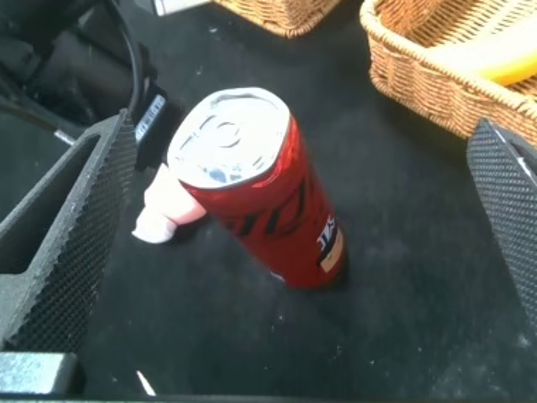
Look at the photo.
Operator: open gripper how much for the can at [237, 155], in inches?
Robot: 2.1 inches
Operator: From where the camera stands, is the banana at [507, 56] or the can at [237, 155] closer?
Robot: the can
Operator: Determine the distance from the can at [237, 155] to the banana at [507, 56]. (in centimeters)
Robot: 21.9 centimeters
